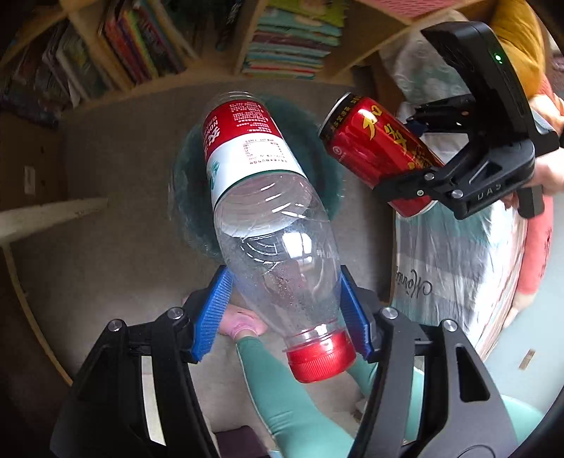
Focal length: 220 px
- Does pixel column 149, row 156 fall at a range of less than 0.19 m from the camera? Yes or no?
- No.
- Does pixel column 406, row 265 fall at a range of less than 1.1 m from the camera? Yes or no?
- Yes.
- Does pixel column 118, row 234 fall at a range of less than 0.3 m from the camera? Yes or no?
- No.
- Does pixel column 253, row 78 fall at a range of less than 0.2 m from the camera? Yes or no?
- No.
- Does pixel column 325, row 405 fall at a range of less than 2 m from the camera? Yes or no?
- Yes.
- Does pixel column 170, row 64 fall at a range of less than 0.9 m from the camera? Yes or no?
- Yes.
